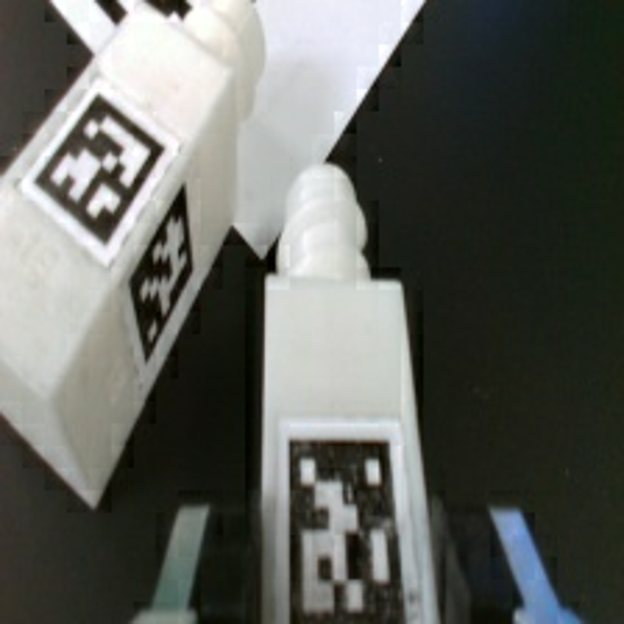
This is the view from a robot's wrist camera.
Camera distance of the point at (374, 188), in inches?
The camera is 6 inches from the point at (374, 188).
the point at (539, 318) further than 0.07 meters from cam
yes
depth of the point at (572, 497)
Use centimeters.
I'd estimate 12 centimeters.
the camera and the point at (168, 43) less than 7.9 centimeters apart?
no
